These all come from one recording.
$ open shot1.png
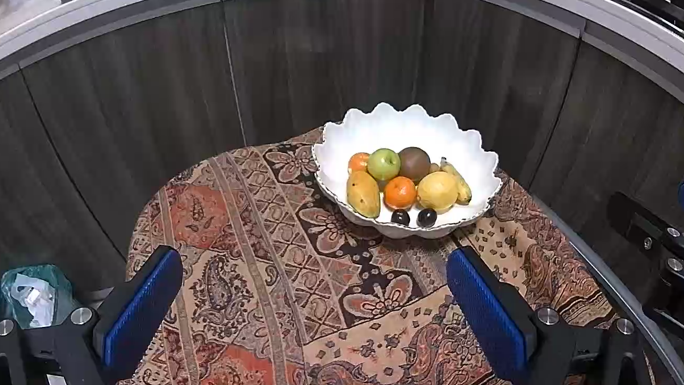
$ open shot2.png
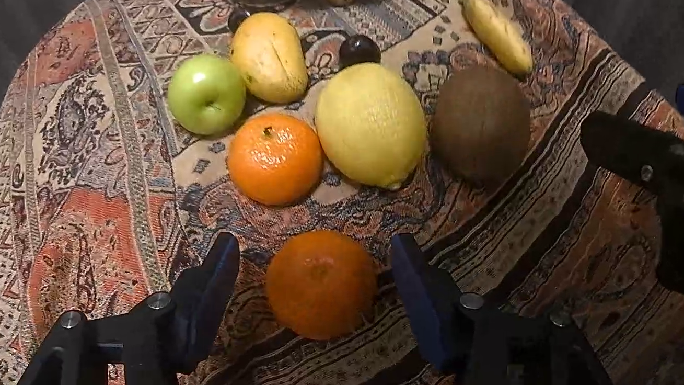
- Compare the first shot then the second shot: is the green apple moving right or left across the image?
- Left.
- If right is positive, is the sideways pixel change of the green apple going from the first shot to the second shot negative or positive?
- Negative.
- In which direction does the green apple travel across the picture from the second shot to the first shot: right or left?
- Right.
